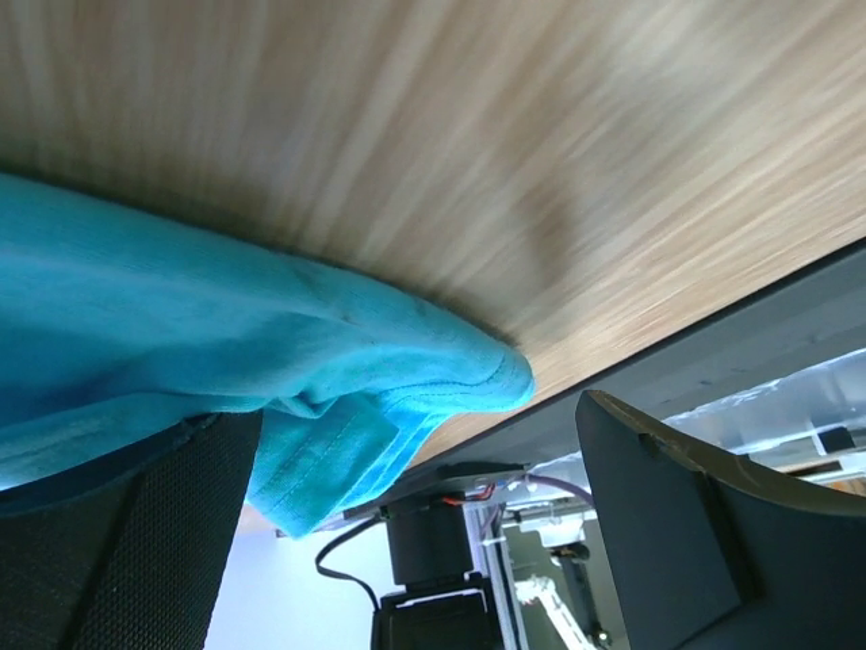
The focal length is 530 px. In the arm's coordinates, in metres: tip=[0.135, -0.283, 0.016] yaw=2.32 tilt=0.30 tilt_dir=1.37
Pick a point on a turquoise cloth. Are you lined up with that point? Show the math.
Turquoise cloth: at (145, 321)
Going straight down, the gripper lands at: (422, 393)
Error right in the image ≈ -0.046 m
Error up in the image ≈ 0.067 m
Image right, in the arm's axes = (cos(yaw), sin(yaw)) = (cos(2.32), sin(2.32)) = (-0.681, 0.732)
Image up, in the arm's axes = (-sin(yaw), cos(yaw)) = (-0.732, -0.681)
Move = error right × image right + error up × image up = -0.046 × (-0.681, 0.732) + 0.067 × (-0.732, -0.681) = (-0.018, -0.079) m
Target = tip + move = (0.135, -0.283) + (-0.018, -0.079) = (0.117, -0.362) m
Distance to move = √((-0.018)² + (-0.079)²) = 0.081 m
Lined up (within 0.02 m)? 0.081 ≥ 0.02, so no
